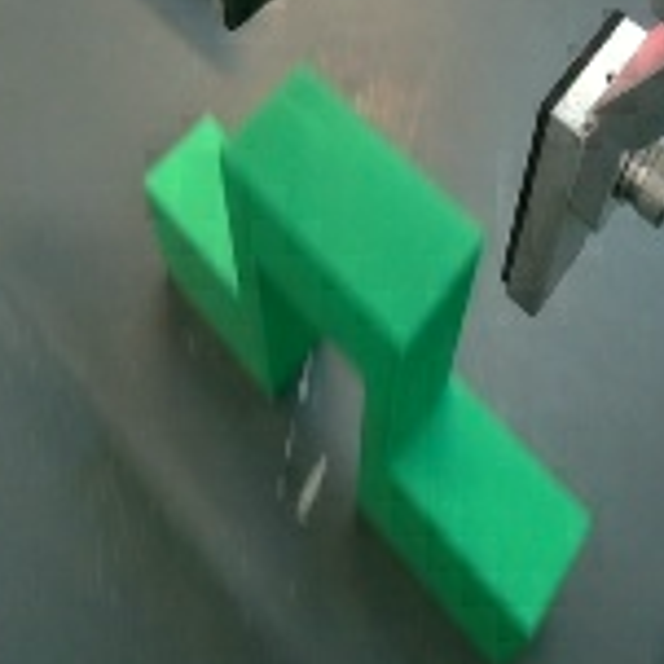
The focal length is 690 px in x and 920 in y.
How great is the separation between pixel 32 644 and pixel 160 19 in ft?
0.74

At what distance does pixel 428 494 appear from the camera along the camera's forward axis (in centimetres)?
19.5

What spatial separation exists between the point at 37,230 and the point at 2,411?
81mm

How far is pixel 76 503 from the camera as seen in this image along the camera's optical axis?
212 mm

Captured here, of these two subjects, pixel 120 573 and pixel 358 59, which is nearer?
pixel 120 573

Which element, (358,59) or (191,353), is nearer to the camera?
(191,353)

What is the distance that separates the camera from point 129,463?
0.793 ft

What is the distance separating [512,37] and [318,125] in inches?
7.32

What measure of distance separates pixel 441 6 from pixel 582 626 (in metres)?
0.22

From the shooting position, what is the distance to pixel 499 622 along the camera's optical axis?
0.20 m

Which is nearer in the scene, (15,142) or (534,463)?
(534,463)

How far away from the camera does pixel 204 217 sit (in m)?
0.23

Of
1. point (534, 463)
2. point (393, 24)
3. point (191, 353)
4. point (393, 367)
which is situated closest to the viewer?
point (393, 367)

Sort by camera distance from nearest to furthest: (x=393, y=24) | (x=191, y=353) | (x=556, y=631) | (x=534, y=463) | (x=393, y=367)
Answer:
1. (x=393, y=367)
2. (x=534, y=463)
3. (x=556, y=631)
4. (x=191, y=353)
5. (x=393, y=24)

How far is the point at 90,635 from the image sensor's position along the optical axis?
187 millimetres

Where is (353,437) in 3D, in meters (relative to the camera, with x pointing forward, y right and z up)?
(0.250, 0.008, -0.028)

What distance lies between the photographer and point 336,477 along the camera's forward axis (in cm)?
24.5

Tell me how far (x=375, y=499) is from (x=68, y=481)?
9.5 cm

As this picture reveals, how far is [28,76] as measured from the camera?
0.31 m

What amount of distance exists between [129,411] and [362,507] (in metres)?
0.09

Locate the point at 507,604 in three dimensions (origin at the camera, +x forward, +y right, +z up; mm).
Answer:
(185, 46, -54)

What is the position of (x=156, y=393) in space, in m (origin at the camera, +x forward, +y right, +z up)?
(0.256, -0.065, -0.017)

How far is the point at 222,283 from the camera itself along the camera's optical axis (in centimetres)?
22.5
